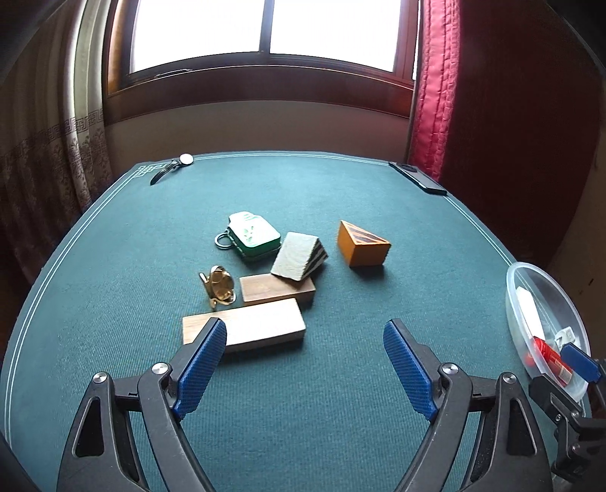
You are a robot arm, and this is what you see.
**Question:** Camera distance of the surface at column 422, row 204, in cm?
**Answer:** Looks like 38.5 centimeters.

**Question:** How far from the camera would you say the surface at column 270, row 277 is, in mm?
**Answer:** That's 198 millimeters.

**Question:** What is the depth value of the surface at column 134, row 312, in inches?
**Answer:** Depth: 6.5 inches.

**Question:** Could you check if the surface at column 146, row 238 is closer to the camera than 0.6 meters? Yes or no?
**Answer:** Yes.

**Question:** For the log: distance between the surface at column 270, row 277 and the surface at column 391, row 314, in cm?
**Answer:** That's roughly 11.3 centimeters.

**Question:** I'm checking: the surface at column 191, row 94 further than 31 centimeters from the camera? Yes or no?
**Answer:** Yes.

